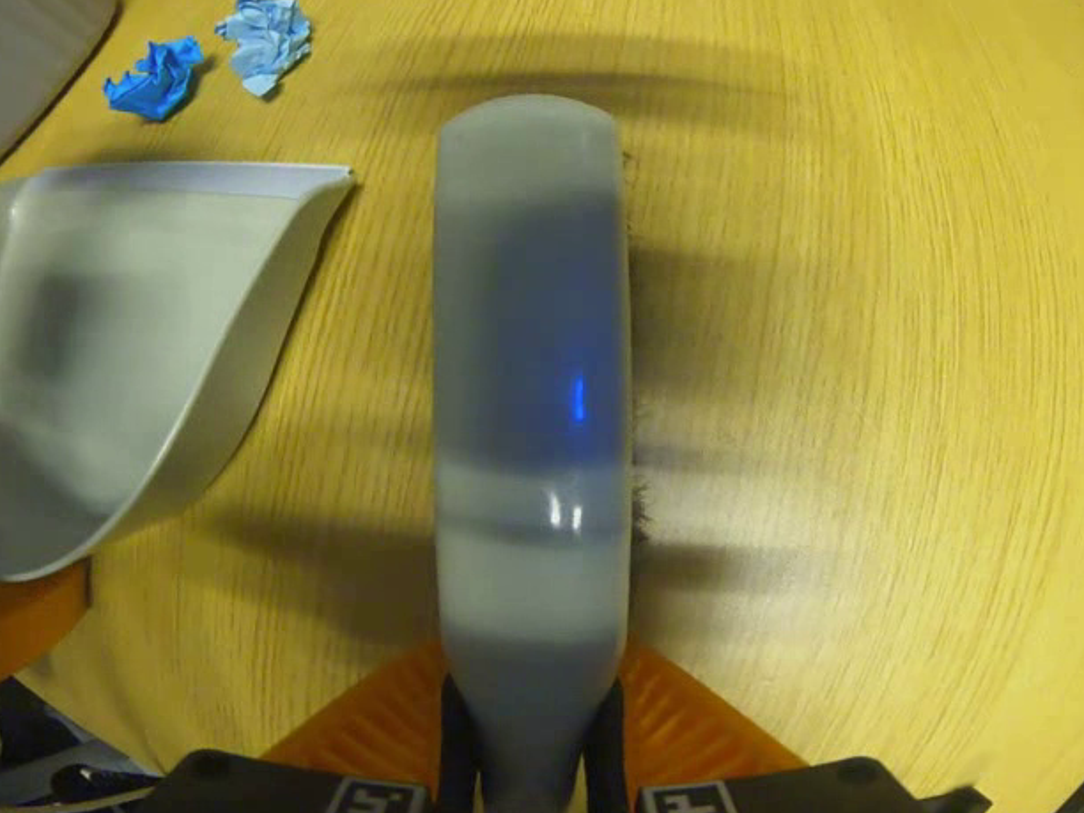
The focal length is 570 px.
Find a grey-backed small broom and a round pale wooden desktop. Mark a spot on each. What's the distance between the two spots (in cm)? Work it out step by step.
Grey-backed small broom: at (526, 372), depth ≈ 9.8 cm
Round pale wooden desktop: at (900, 286), depth ≈ 13.0 cm
Difference across the image ≈ 10.8 cm
Depth difference = 13.0 - 9.8 = 3.2 cm
Straight-line distance = √(difference across the image² + depth difference²) = √(10.8² + 3.2²) = 11.3 cm
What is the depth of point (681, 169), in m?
0.14
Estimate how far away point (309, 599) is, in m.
0.15
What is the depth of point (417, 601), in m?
0.15
